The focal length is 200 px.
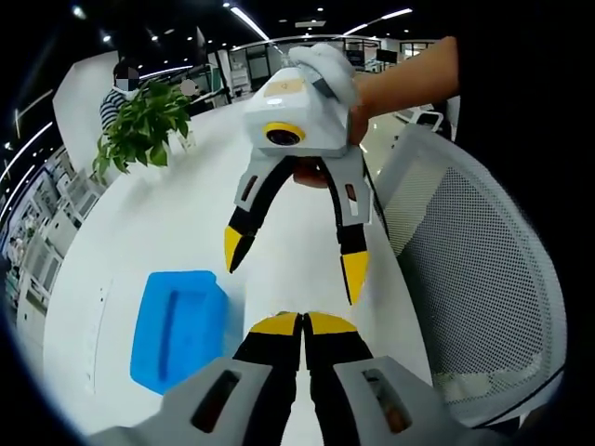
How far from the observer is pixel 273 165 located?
17.1 cm

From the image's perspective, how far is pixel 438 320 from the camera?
19.0 centimetres

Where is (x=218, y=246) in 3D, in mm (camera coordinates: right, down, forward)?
(-141, 39, 313)

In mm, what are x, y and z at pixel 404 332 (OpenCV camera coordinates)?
(125, 131, 187)

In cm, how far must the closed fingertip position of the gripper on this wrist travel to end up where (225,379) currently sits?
7.6

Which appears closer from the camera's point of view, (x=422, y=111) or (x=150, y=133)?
(x=150, y=133)

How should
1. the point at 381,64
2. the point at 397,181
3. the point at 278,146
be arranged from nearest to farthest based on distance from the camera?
the point at 278,146 < the point at 397,181 < the point at 381,64

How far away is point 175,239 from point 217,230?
3.96 inches

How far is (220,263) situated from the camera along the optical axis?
290 millimetres

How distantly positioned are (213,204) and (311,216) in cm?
21.9

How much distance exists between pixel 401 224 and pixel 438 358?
233 mm

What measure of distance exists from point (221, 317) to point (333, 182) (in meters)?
0.210

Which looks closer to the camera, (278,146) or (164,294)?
(278,146)

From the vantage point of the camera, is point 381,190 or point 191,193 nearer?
point 381,190

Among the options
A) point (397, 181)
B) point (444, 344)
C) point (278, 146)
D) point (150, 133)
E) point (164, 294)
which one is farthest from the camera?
point (150, 133)

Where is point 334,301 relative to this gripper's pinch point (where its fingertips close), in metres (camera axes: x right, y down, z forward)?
(0.038, 0.039, 0.115)

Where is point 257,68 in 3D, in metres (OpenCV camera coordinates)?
(-1.312, -4.711, 4.455)

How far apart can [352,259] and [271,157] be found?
0.377ft

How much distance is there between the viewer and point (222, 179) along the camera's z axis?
1.515 ft

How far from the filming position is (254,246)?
307 millimetres

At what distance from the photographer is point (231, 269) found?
0.192m

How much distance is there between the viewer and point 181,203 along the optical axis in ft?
1.379

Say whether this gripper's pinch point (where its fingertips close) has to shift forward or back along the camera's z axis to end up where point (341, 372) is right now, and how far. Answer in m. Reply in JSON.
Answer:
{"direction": "back", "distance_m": 0.066}

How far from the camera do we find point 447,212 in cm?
21.3

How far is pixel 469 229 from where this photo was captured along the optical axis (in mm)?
177

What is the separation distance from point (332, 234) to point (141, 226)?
0.468 meters

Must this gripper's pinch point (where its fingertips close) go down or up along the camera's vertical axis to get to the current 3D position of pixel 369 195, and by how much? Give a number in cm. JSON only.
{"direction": "up", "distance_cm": 8.1}
